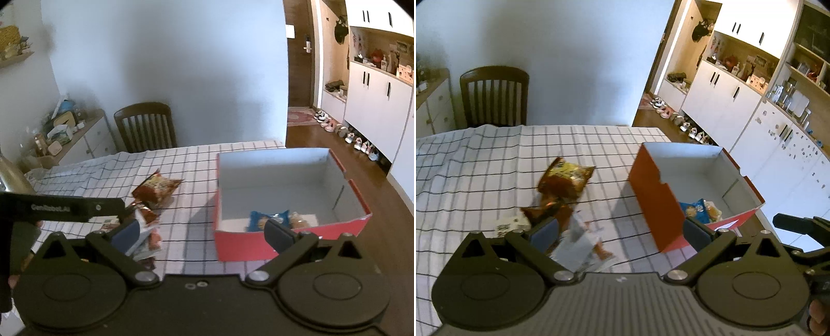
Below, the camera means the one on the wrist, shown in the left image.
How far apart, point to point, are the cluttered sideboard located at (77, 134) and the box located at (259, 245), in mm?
Taking depth into account, the cluttered sideboard located at (77, 134) and the box located at (259, 245) are 1168mm apart.

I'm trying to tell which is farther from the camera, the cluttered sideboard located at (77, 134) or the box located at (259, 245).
In terms of distance to the camera, between the cluttered sideboard located at (77, 134) and the box located at (259, 245) the larger belongs to the cluttered sideboard.

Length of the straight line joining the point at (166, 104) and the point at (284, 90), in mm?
The vector from the point at (166, 104) to the point at (284, 90) has a length of 796mm.

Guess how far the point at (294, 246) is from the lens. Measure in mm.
Relative to the camera, the point at (294, 246) sits at a depth of 74mm.

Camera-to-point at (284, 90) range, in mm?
The picture puts the point at (284, 90) at a depth of 1123mm.

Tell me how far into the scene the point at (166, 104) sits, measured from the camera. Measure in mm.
The distance between the lens and the point at (166, 104) is 1206mm.

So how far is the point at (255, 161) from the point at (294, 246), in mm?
The vector from the point at (255, 161) to the point at (294, 246) has a length of 378mm.

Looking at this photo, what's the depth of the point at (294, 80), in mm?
Judging by eye, the point at (294, 80) is 2442mm from the camera.

